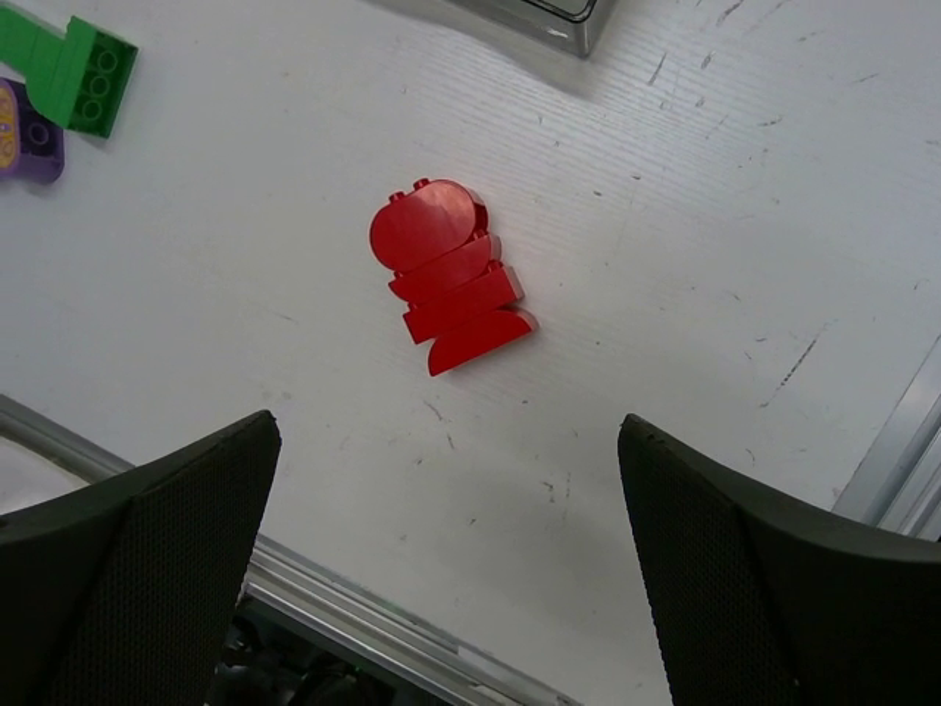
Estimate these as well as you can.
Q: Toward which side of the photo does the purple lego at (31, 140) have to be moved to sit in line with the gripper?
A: Right.
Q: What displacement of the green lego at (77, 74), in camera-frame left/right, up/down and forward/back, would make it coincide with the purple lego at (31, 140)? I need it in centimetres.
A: Left 4.8 cm / down 3.0 cm / forward 2.6 cm.
